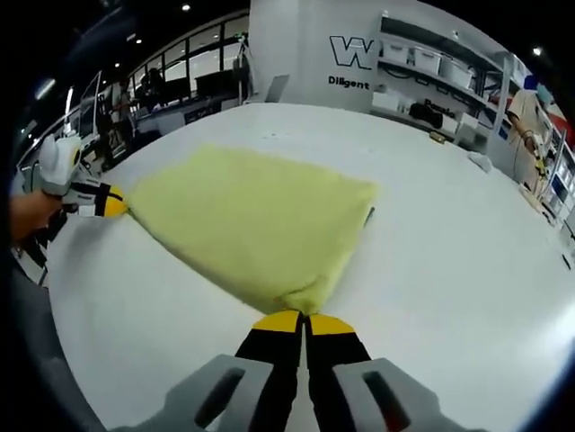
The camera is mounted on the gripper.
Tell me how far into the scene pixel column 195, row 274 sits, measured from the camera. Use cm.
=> ~14.9 centimetres.
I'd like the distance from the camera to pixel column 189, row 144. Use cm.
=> ~40.8 centimetres.
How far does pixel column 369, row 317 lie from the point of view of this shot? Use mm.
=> ~128 millimetres.
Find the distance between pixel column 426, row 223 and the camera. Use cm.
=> ~20.9 centimetres.
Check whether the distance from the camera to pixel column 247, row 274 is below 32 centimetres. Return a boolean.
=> True
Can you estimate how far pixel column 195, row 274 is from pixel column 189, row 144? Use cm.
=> ~41.5 centimetres.
